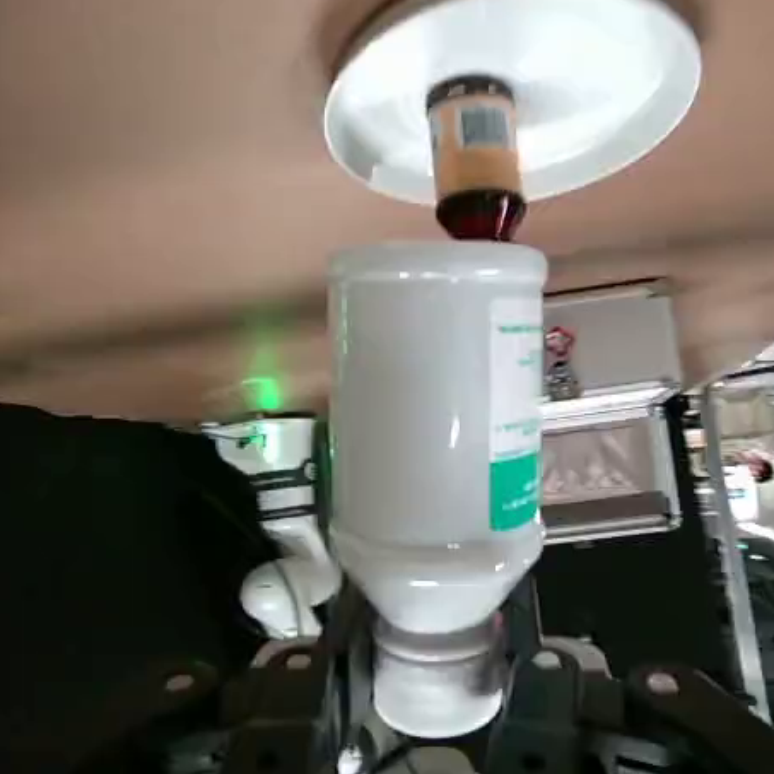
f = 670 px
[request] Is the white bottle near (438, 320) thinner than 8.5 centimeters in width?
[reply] yes
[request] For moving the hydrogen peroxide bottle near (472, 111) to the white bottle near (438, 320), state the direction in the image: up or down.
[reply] down
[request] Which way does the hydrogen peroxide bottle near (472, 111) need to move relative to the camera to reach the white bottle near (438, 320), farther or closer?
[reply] closer
